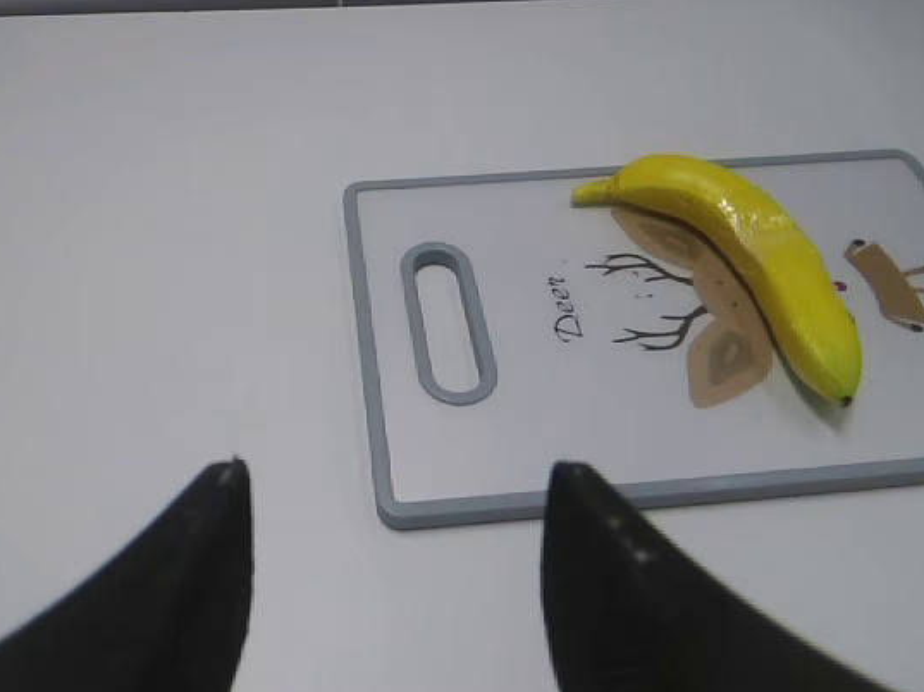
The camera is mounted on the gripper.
The off-center distance of the yellow plastic banana from the gripper centerline is 7.8 in to the right.
Counting only the direction the gripper points, the yellow plastic banana is ahead of the jaw tips by 12.5 in.
